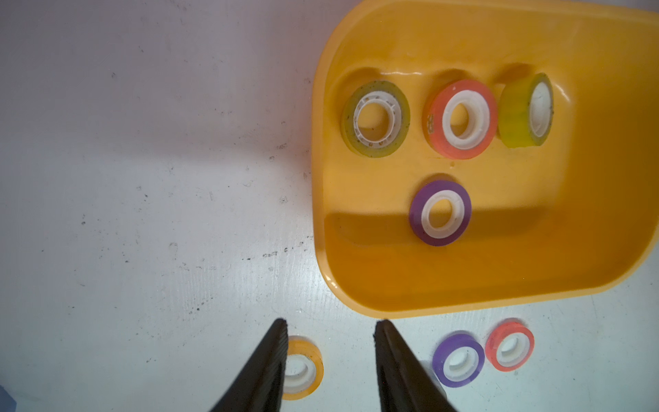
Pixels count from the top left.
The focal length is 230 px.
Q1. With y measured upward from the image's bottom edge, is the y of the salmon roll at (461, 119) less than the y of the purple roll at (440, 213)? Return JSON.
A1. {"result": "no"}

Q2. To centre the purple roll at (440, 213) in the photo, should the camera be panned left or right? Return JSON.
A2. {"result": "right"}

